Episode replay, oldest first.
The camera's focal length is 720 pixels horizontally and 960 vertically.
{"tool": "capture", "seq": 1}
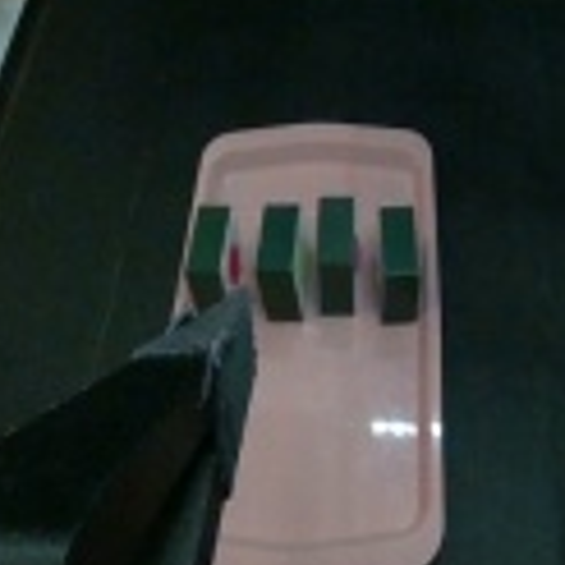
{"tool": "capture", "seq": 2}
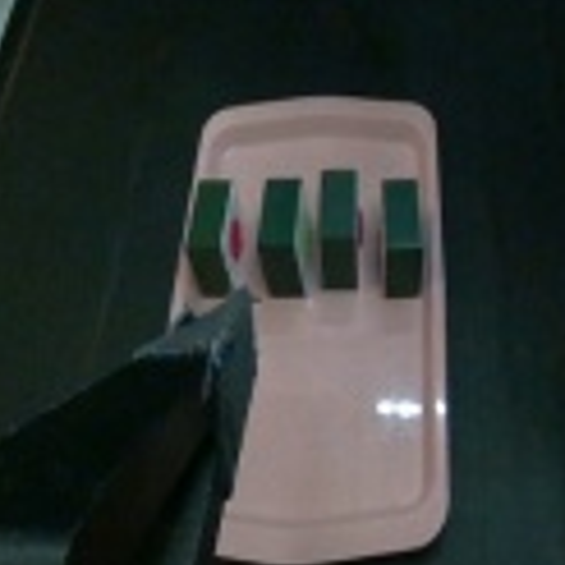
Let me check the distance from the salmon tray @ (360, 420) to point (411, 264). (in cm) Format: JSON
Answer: {"estimate_cm": 7}
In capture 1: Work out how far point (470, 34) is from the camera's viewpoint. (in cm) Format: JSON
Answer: {"estimate_cm": 51}
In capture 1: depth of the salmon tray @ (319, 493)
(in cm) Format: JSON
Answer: {"estimate_cm": 37}
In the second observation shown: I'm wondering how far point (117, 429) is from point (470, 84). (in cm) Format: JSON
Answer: {"estimate_cm": 42}
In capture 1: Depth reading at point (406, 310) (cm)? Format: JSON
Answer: {"estimate_cm": 40}
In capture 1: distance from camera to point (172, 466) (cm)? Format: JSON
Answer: {"estimate_cm": 10}
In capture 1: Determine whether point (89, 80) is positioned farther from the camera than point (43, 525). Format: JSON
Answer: {"estimate": true}
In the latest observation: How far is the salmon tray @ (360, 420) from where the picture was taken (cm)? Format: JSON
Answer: {"estimate_cm": 37}
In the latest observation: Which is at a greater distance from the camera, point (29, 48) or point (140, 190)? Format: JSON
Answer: {"estimate": "point (29, 48)"}
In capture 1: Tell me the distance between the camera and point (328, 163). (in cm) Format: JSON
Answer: {"estimate_cm": 47}
